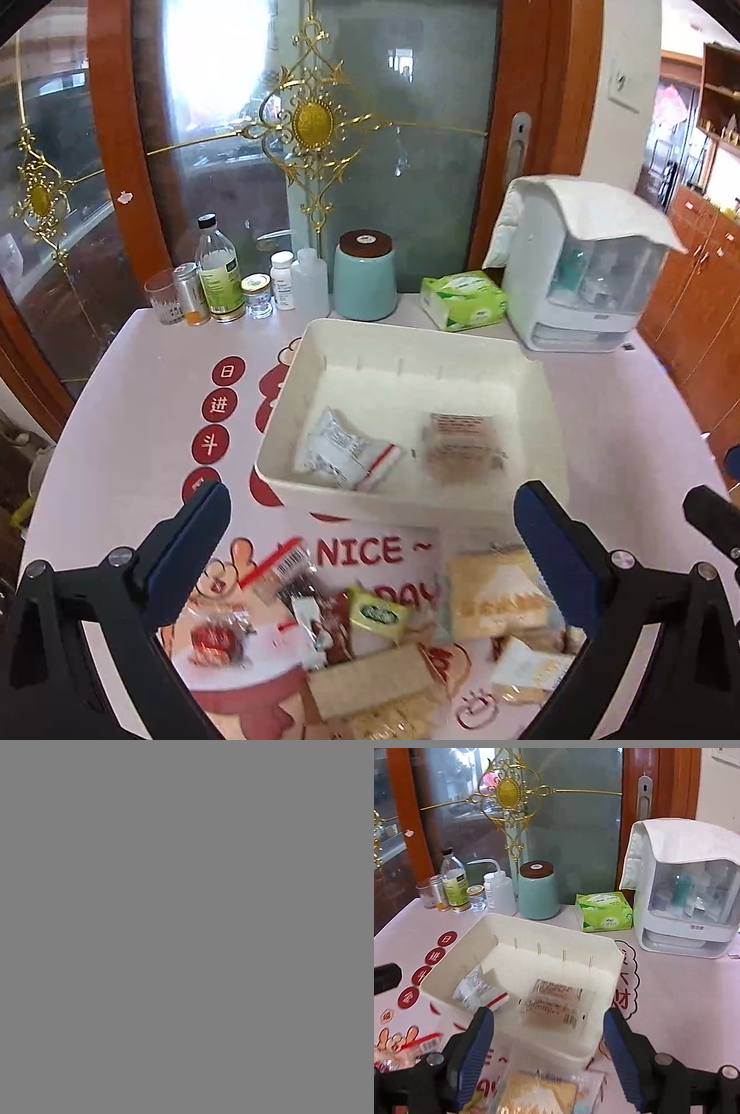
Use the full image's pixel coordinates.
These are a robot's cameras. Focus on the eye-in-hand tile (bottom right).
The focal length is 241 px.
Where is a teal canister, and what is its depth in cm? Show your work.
Position in the image: (537, 890)
Edge pixels: (518, 892), (557, 888)
Size in the image = √((557 − 518)² + (892 − 888)²) = 39 px
Actual size ≈ 10.2 cm
Depth = focal length × actual size / size in the image = 241 × 10.2 / 39 = 63.0 cm
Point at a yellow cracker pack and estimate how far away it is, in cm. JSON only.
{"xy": [535, 1105], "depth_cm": 28.5}
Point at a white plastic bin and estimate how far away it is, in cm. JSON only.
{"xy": [587, 949], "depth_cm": 48.1}
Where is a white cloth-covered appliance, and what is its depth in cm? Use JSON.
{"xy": [693, 890], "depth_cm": 42.2}
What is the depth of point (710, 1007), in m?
0.405
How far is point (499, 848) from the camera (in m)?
0.655
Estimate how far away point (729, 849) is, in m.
0.329
